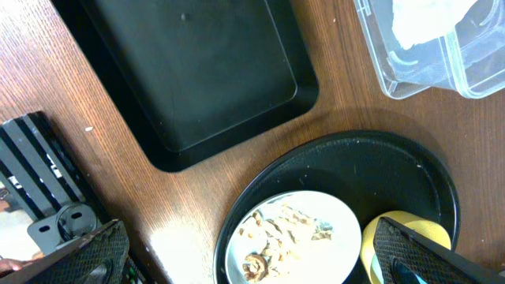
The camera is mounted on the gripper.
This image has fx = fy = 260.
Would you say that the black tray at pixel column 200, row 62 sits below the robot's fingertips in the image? no
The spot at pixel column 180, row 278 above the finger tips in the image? no
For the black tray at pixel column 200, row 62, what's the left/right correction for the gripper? 5.6 cm left
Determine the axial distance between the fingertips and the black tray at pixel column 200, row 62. 21.4 cm
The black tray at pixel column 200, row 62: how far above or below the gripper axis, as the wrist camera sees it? 2.8 cm up
